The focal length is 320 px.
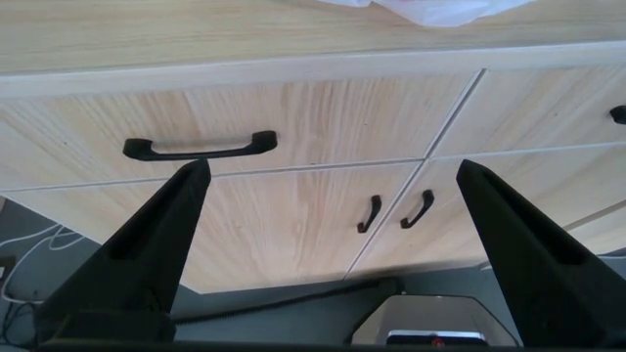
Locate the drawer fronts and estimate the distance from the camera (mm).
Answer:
(293, 117), 266 mm

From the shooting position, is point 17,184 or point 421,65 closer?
point 421,65

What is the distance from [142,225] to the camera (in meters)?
0.09

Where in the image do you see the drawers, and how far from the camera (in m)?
(293,216), 0.465 m

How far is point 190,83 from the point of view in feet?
0.72

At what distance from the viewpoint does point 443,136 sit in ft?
1.04

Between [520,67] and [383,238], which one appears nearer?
[520,67]

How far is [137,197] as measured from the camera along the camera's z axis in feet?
1.19

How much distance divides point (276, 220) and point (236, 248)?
14.4cm

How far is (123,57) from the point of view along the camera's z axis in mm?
204

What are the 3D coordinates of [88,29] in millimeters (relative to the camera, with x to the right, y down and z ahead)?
(-143, -94, 208)

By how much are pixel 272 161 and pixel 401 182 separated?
0.17 m

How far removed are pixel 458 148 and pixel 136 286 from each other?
0.33m

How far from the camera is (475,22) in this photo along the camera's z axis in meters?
0.22

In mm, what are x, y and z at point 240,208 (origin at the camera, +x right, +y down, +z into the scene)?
(-95, 40, 424)

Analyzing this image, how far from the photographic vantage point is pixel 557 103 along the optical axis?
28.8 cm

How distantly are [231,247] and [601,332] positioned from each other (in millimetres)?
549

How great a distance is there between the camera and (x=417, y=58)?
8.70 inches

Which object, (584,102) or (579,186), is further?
(579,186)
